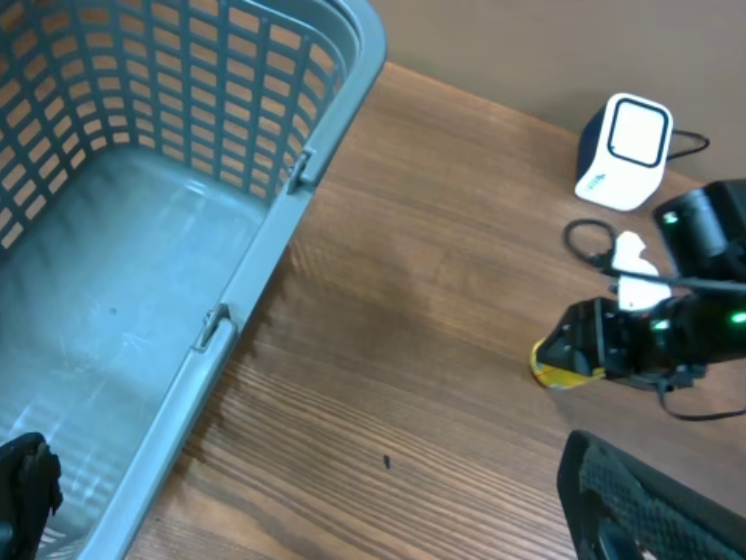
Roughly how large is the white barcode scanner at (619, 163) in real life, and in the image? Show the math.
Real span ≈ 14.2 cm
Endpoints: (609, 206), (637, 96)
Apparent span = √((637 - 609)² + (206 - 96)²) = 114 px
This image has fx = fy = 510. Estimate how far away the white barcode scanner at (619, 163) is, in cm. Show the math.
Depth = focal length · real span / apparent span = 510 · 14.2 / 114 = 63.5 cm
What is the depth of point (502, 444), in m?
0.511
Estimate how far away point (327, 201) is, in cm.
61.4
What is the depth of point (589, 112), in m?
0.716
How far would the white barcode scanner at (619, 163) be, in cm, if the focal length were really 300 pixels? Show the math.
Depth = focal length · real span / apparent span = 300 · 14.2 / 114 = 37.4 cm
